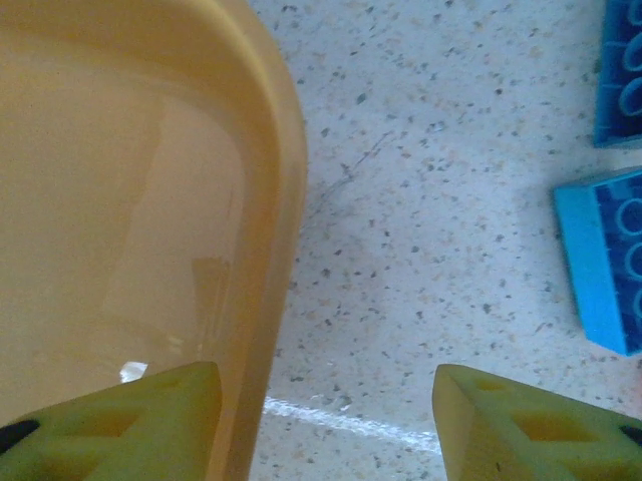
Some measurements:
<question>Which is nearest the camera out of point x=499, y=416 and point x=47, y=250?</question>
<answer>Point x=499, y=416 is closer to the camera.</answer>
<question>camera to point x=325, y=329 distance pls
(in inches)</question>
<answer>6.0 in.</answer>
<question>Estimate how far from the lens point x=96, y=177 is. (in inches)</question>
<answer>It's 5.6 in away.</answer>
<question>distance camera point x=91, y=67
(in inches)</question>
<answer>Point x=91, y=67 sits about 5.5 in away.</answer>
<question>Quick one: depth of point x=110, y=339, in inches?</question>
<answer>Looks like 5.8 in.</answer>
